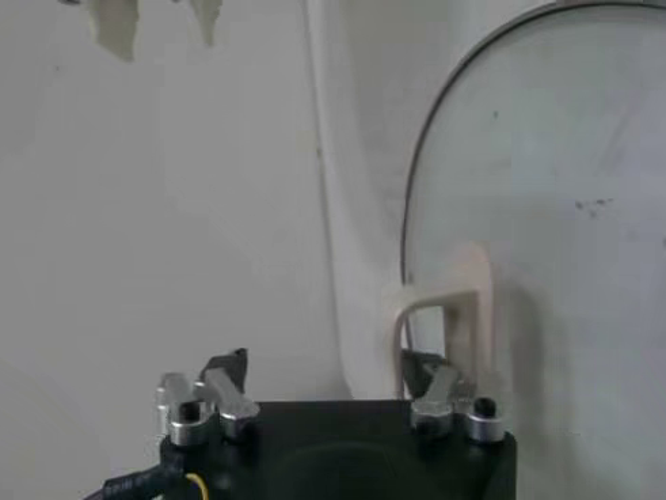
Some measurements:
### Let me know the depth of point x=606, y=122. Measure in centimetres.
15.3 cm

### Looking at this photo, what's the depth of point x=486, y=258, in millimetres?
255 mm

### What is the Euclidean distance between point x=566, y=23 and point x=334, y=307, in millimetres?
511 mm

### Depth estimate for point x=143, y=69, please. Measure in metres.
0.542 m

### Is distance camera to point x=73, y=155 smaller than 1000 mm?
yes

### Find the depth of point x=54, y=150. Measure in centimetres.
53.2 cm

